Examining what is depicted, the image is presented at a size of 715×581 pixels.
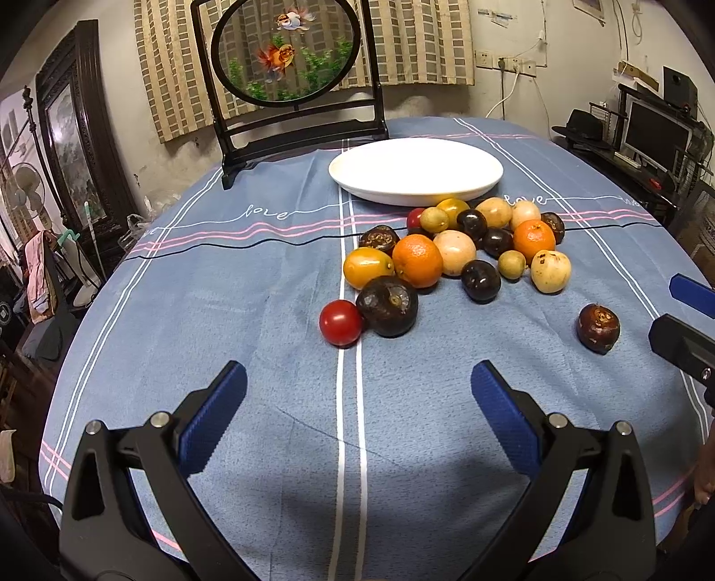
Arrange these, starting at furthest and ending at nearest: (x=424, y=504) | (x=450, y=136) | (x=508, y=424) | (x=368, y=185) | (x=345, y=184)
(x=450, y=136) > (x=368, y=185) > (x=345, y=184) > (x=424, y=504) > (x=508, y=424)

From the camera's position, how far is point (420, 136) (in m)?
0.54

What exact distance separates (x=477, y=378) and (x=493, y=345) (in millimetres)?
84

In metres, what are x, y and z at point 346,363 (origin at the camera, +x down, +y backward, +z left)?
(0.056, -0.186, 0.007)

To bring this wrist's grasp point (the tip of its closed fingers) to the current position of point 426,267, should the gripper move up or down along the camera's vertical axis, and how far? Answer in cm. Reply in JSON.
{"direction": "up", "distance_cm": 4.8}

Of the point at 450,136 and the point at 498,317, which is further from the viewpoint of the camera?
the point at 450,136

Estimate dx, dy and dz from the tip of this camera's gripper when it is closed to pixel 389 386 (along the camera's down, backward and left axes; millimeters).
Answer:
(32, -38, -21)

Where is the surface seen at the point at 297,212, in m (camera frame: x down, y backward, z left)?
(-0.094, -0.352, 0.080)

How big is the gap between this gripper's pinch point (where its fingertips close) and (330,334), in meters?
0.06

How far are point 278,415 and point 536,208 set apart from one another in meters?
0.31

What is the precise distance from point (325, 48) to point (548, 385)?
2.047ft

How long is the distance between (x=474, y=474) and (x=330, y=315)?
0.466 feet

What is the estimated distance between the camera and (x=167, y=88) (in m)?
0.80

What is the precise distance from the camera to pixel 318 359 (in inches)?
7.51

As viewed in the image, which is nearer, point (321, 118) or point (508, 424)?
point (508, 424)

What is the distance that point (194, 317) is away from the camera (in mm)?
235

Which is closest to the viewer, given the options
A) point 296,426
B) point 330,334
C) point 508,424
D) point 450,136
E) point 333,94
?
point 508,424

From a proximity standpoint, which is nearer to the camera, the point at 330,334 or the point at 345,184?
the point at 330,334

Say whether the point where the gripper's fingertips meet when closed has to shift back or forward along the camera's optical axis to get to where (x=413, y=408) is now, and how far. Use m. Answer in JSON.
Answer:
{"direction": "forward", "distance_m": 0.025}

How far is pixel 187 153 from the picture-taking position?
1.08 meters

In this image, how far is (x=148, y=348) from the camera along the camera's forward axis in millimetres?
211

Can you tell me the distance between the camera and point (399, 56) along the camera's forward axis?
81.5cm

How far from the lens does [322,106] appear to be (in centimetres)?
48.1

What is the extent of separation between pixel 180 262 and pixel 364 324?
26.2 cm

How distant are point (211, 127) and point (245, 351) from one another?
4.250ft

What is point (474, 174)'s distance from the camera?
373 millimetres

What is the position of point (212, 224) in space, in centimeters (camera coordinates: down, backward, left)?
(-8.9, -36.7, 21.9)
